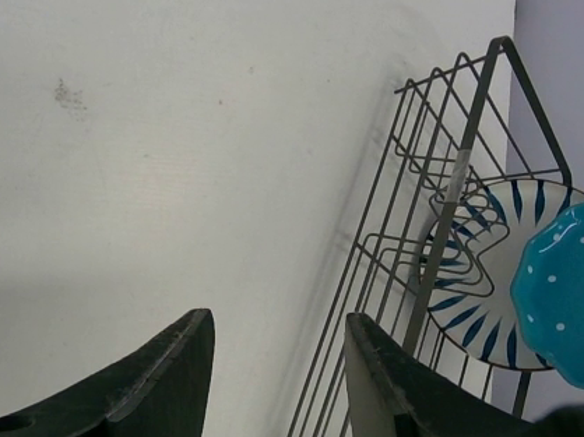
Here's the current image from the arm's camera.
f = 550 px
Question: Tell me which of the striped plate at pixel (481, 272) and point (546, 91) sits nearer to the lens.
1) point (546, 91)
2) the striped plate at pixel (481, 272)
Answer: 2) the striped plate at pixel (481, 272)

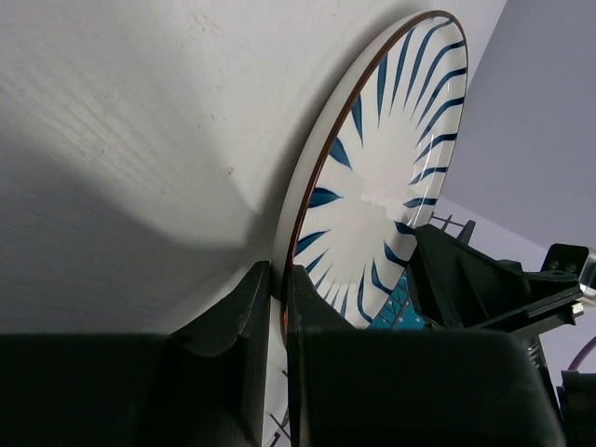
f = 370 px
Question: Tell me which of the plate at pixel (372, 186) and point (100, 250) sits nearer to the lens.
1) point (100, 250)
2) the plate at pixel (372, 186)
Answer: 1) point (100, 250)

